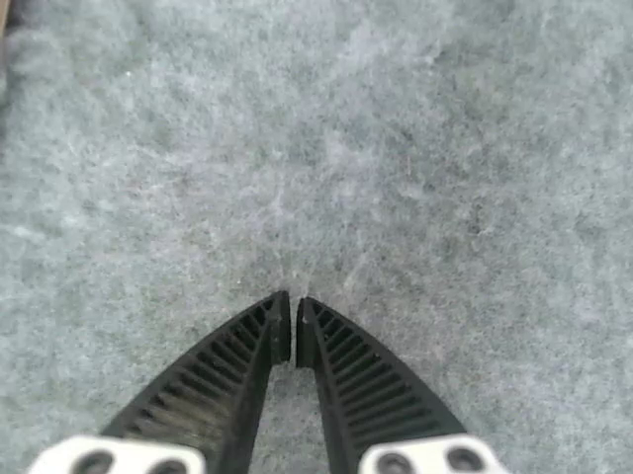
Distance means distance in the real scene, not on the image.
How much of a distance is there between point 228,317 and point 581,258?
10.9 centimetres

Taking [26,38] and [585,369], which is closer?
[26,38]

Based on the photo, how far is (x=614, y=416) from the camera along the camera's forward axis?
0.14 meters

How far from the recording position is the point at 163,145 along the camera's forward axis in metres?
0.12

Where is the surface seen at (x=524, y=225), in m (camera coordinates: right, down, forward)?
(0.065, -0.002, 0.138)

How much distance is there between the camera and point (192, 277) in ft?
0.41

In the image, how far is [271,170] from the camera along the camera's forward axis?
0.13 metres

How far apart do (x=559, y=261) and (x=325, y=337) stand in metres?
0.08

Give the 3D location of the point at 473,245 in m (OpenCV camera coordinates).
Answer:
(0.049, 0.004, 0.136)

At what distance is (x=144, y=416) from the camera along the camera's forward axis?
83 mm

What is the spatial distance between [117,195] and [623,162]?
0.499ft

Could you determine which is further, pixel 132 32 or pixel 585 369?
pixel 585 369

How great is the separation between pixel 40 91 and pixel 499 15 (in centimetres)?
13.1

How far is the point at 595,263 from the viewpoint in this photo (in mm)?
141

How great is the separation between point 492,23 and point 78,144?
0.12m

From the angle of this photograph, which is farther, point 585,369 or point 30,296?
point 585,369

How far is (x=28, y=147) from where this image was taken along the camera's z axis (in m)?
0.12

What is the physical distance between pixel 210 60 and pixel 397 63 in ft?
0.17

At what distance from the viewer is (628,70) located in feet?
0.46

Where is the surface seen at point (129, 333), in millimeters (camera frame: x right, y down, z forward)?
(-49, 28, 122)

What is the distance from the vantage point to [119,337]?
4.80 inches
